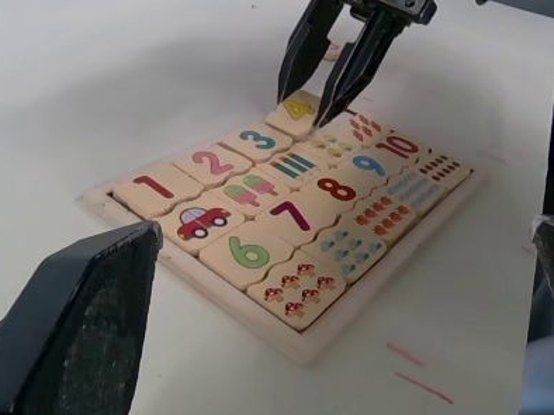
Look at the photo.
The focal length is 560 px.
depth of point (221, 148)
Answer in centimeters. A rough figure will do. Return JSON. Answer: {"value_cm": 31}
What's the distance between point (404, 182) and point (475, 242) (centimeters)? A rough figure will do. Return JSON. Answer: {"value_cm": 5}
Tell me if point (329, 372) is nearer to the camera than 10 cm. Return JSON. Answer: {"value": false}
